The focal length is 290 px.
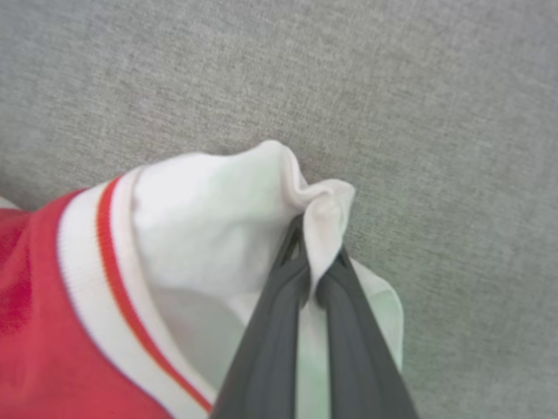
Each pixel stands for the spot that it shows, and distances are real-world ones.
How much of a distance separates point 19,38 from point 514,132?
0.589 ft

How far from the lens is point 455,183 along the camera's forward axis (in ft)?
0.327

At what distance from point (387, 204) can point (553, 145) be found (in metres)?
0.074

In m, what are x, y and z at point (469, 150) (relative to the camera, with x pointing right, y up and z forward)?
(0.072, 0.022, 0.099)

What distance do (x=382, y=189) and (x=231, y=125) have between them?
58 millimetres

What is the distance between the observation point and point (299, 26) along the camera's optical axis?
0.097 meters

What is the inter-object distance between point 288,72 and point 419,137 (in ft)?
0.173

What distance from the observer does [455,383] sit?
10.6cm

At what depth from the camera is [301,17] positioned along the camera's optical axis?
0.096m

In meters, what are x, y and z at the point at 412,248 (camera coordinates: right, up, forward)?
(0.050, -0.015, 0.101)

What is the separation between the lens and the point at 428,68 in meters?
0.097

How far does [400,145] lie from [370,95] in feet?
0.069

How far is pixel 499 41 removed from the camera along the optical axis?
0.097 m

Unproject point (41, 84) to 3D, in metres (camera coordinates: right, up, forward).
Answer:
(-0.078, 0.041, 0.097)

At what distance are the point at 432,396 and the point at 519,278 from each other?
5.9cm

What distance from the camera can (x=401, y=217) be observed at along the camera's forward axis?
0.329 ft

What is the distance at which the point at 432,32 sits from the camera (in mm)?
97

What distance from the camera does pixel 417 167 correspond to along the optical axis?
0.326 ft
